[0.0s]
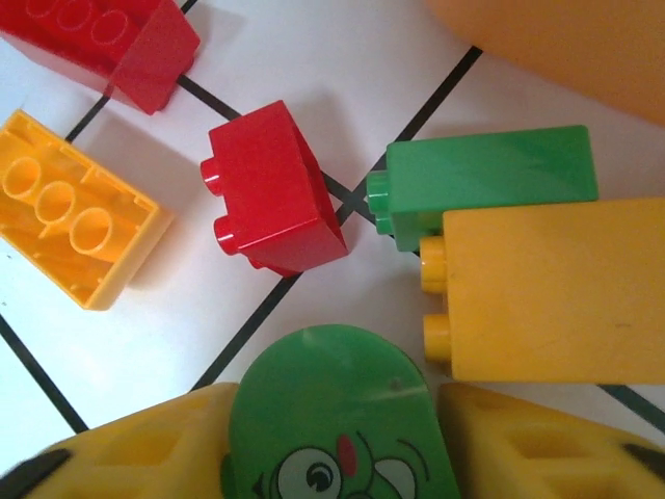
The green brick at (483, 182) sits 7.9 cm from the camera.
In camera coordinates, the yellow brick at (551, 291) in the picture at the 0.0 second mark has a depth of 7.1 cm.
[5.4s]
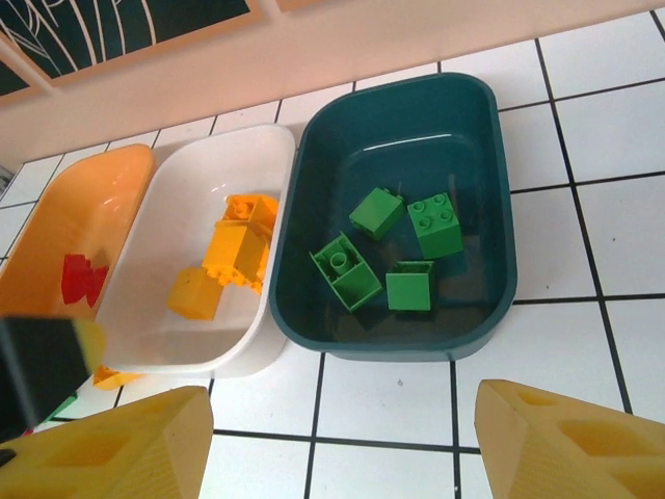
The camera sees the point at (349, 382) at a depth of 30.8 cm.
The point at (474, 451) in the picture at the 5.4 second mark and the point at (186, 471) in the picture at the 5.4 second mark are 22.9 cm apart.
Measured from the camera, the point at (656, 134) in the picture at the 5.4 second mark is 32.4 cm away.
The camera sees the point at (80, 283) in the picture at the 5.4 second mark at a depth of 45.0 cm.
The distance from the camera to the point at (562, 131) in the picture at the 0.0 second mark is 7.9 cm.
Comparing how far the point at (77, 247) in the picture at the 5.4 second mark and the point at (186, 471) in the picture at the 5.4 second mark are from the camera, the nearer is the point at (186, 471) in the picture at the 5.4 second mark.
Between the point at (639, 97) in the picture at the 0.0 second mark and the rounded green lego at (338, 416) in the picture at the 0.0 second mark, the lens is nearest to the rounded green lego at (338, 416) in the picture at the 0.0 second mark.
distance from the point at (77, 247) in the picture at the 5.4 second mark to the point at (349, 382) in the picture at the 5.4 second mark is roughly 39.4 cm
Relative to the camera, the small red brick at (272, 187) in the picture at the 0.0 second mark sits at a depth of 8.8 cm.
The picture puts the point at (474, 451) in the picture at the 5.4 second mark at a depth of 25.7 cm.
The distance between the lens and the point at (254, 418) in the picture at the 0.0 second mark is 7.7 cm.
